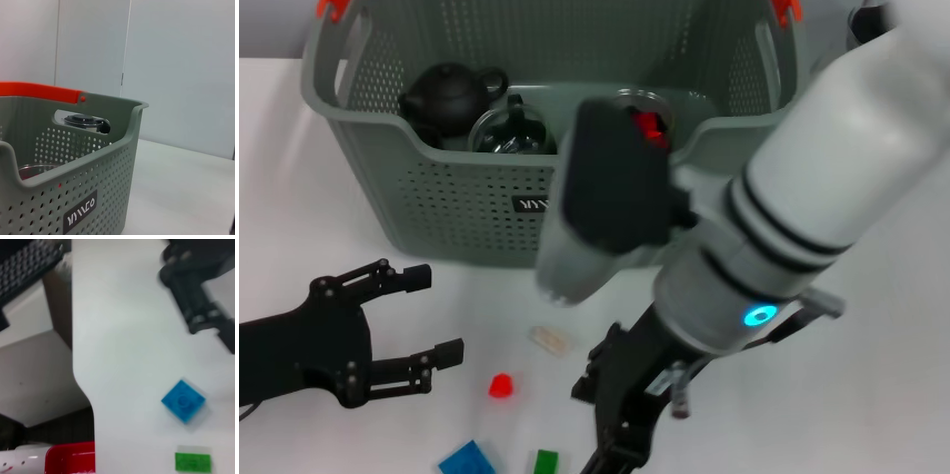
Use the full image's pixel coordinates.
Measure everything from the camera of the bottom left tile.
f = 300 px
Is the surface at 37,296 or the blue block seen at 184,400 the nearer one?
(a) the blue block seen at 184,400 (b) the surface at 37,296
(a)
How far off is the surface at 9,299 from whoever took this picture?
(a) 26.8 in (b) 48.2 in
(a)
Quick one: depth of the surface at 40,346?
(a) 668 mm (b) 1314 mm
(a)
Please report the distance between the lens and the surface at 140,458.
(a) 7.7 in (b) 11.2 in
(b)
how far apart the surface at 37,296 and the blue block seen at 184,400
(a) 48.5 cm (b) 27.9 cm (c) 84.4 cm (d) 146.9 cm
(a)
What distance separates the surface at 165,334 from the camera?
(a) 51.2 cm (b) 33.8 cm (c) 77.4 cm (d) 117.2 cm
(b)
